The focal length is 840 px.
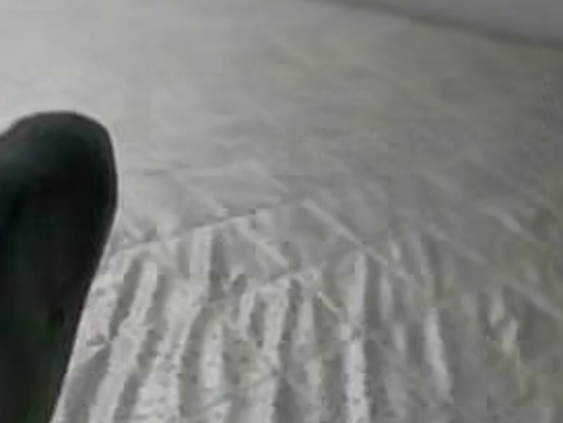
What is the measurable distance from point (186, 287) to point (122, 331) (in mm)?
76

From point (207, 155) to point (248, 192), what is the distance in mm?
80

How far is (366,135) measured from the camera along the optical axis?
41.05 inches

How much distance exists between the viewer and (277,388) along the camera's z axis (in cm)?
67.1

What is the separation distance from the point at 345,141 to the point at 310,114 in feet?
0.23

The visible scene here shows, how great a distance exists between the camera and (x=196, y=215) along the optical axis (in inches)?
32.98

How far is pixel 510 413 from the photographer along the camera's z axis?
692mm

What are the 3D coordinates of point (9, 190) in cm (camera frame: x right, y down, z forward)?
(-2.5, -0.2, 7.8)

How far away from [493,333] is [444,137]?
0.37 m

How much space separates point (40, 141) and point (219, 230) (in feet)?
2.42

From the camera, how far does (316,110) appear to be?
1.07m

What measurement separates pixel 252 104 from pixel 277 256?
309 mm

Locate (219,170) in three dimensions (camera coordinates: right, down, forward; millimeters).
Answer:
(-66, -46, 912)

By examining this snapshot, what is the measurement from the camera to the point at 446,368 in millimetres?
721

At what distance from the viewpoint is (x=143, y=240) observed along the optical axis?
79.3 cm

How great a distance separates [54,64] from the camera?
105.2 centimetres

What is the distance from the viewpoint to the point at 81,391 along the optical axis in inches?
25.08

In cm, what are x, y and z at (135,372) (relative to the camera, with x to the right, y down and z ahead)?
(-11.0, 12.0, 66.2)
